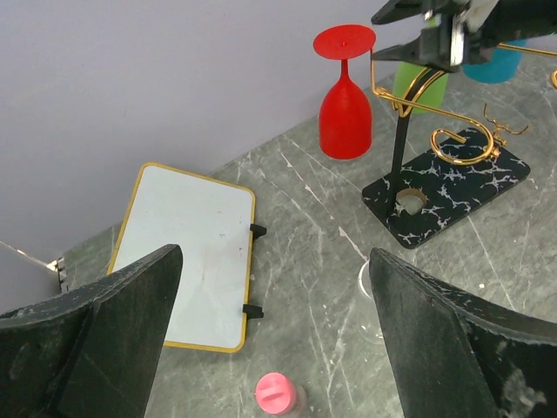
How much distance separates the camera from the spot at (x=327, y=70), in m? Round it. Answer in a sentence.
Along the camera's viewing axis, the spot at (x=327, y=70) is 0.71 m out.
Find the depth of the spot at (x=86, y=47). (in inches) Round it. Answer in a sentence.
From where the picture was taken, the spot at (x=86, y=47) is about 19 in away.
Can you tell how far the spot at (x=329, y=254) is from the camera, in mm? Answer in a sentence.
The spot at (x=329, y=254) sits 588 mm from the camera.
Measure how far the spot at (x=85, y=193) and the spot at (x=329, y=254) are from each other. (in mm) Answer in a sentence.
As the crow flies, the spot at (x=85, y=193) to the spot at (x=329, y=254) is 467 mm.
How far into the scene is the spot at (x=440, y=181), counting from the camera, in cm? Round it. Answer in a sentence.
The estimated depth of the spot at (x=440, y=181) from the camera is 60 cm.
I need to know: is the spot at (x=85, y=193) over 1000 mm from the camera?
No.
